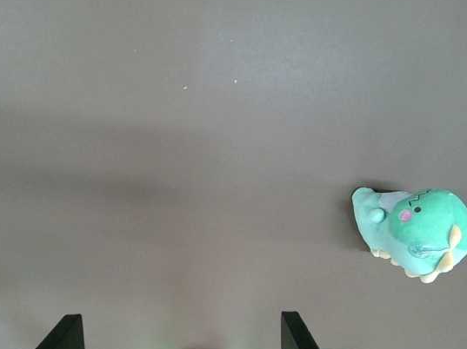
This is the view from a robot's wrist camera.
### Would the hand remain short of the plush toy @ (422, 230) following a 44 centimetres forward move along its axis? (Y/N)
N

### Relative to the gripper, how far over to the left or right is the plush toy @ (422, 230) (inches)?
right: 12

